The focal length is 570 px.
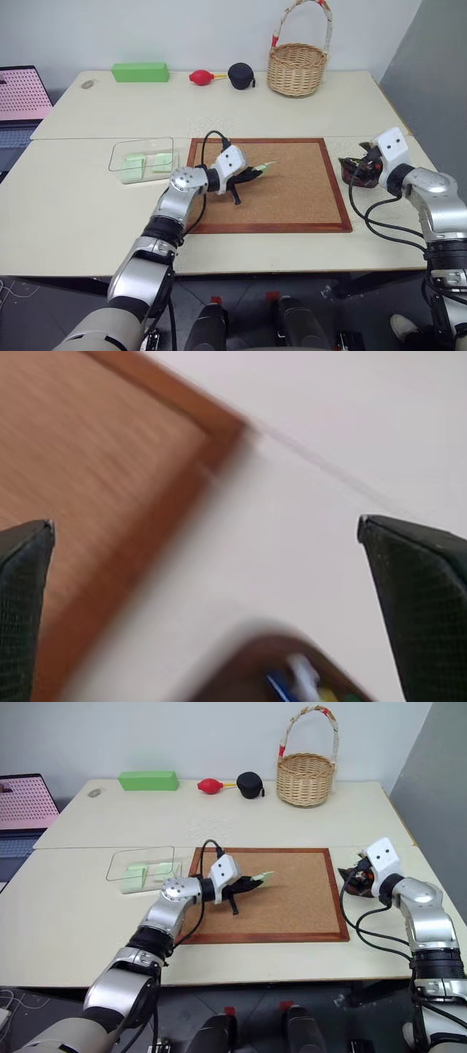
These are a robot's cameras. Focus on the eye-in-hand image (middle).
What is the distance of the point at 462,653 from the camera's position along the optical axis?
7.7 centimetres

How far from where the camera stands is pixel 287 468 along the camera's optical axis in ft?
0.833

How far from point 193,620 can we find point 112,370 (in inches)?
4.38

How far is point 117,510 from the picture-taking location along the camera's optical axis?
0.625 feet

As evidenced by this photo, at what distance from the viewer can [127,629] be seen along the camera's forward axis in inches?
6.81

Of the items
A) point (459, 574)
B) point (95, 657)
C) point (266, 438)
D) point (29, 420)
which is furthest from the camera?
point (266, 438)

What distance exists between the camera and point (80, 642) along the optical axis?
0.157 m

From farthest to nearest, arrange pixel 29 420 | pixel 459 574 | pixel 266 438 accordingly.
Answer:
1. pixel 266 438
2. pixel 29 420
3. pixel 459 574

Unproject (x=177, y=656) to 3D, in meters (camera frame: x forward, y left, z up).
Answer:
(0.181, 0.018, -0.041)

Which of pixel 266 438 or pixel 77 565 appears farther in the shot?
pixel 266 438

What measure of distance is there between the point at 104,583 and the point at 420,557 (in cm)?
10.8

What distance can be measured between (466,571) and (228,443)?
0.525ft

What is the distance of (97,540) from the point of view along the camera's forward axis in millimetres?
180

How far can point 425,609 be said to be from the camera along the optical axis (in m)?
0.086

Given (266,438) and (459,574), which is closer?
(459,574)

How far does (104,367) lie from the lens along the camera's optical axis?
0.753 feet

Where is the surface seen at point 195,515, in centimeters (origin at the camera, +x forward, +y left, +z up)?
(20.4, 1.4, 0.4)

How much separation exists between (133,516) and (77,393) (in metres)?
0.061

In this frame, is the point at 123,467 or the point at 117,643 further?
the point at 123,467

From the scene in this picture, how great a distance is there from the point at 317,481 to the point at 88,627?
133 mm

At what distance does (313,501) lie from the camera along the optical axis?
0.813 feet

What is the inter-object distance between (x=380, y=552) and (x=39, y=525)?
0.059m

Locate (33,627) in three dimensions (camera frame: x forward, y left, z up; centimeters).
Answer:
(8.9, 3.2, -1.6)
